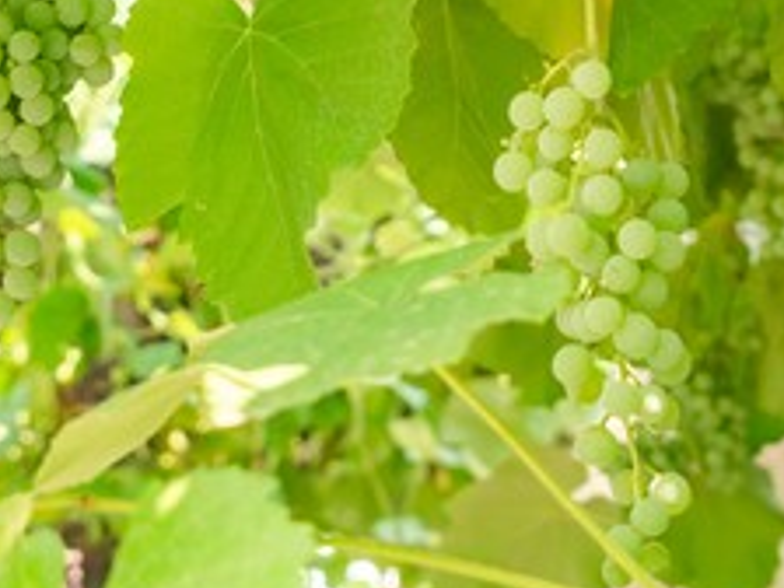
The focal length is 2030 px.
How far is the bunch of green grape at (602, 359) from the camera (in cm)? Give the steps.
Edges: (523, 91), (665, 570)
Actual size ≈ 16.2 cm
Size in the image = √((665 - 523)² + (570 - 91)²) = 500 px
Depth = focal length · actual size / size in the image = 2030 · 16.2 / 500 = 65.8 cm
